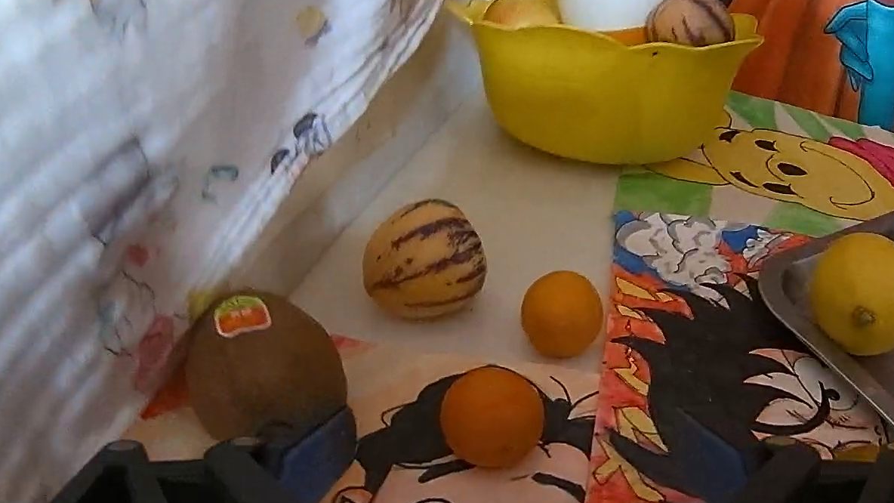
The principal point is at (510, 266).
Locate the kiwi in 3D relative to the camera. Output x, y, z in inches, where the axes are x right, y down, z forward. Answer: (-2.9, 1.0, 6.2)
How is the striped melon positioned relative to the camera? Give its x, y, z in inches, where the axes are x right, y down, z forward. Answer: (-1.3, -0.3, 8.4)
